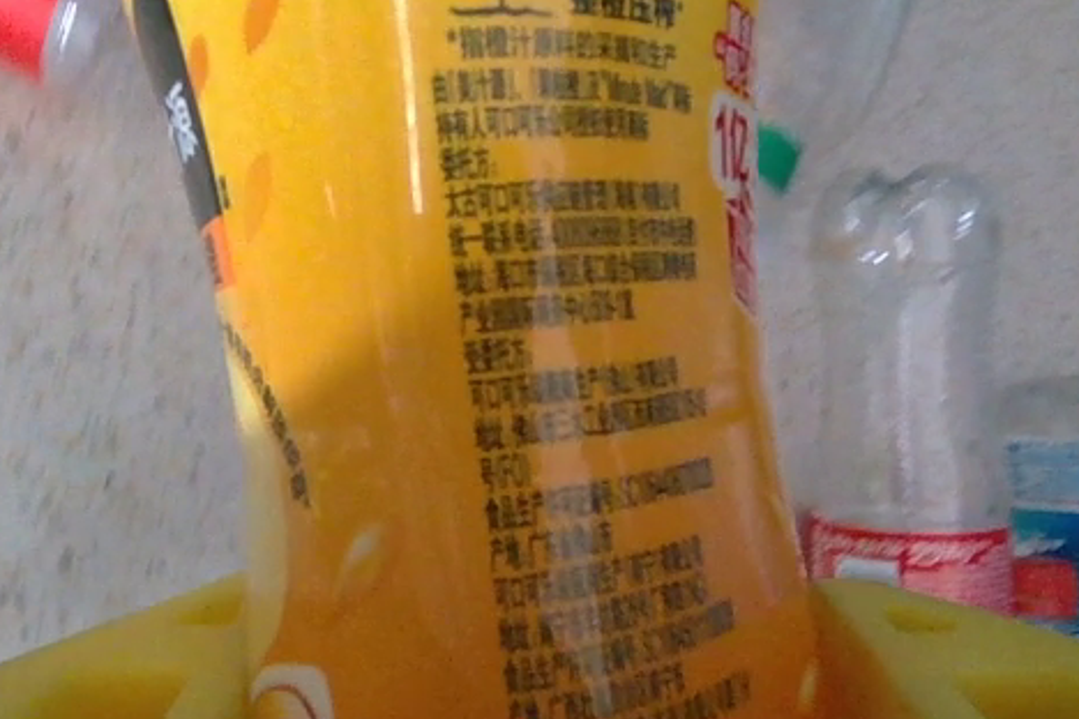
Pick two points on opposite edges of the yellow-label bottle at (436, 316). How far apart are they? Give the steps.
Physical size: about 4.4 cm
Edge pixels: (225, 334), (756, 290)
Size in the image = sqrt((756 - 225)^2 + (334 - 290)^2) = 533 px
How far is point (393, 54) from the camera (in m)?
0.063
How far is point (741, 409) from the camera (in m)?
0.074
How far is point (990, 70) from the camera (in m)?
0.404
